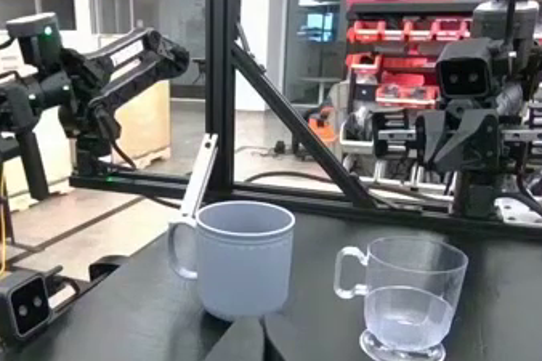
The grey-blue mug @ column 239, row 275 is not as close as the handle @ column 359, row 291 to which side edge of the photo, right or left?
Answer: right
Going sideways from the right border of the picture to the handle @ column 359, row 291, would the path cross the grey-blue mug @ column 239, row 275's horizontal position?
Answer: no
